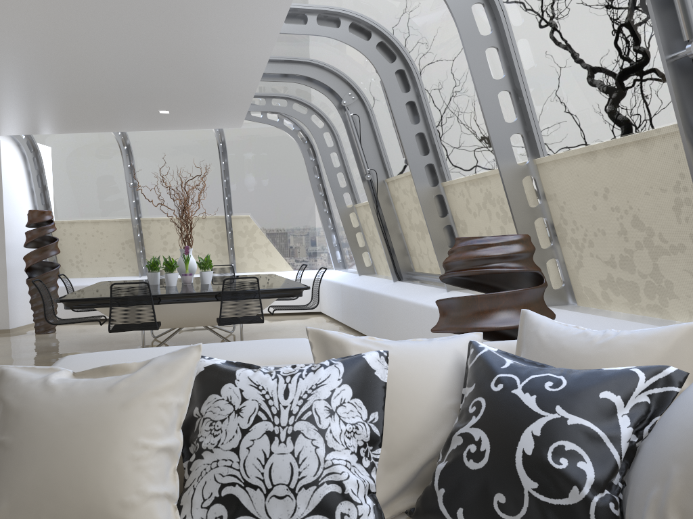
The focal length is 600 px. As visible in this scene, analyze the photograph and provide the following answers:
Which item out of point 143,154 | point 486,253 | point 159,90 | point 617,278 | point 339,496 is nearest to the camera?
point 339,496

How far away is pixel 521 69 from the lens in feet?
12.9

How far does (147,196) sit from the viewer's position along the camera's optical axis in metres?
10.1

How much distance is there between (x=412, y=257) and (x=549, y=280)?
9.55 feet

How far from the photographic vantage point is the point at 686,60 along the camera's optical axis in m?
2.51

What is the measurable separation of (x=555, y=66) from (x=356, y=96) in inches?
137

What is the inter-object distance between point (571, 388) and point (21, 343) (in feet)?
26.8

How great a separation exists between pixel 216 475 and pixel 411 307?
445 cm

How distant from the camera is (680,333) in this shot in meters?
1.65

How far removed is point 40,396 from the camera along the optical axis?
4.83 ft

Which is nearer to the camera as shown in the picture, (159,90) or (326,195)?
(159,90)

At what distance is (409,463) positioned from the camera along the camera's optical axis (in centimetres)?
163

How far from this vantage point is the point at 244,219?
402 inches

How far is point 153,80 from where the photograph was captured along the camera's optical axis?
237 inches

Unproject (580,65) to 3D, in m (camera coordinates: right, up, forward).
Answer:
(1.33, 1.10, 3.41)

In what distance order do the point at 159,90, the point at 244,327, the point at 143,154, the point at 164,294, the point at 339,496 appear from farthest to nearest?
1. the point at 143,154
2. the point at 244,327
3. the point at 159,90
4. the point at 164,294
5. the point at 339,496

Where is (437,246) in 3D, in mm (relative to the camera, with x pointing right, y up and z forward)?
(842, 116, 5552)

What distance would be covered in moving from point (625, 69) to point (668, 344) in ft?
6.52

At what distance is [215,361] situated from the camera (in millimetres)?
1686

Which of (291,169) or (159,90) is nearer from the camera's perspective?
(159,90)

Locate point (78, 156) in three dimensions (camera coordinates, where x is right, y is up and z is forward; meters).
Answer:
(-4.42, 1.70, 9.90)

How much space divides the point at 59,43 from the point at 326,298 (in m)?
5.61

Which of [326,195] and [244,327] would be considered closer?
[244,327]
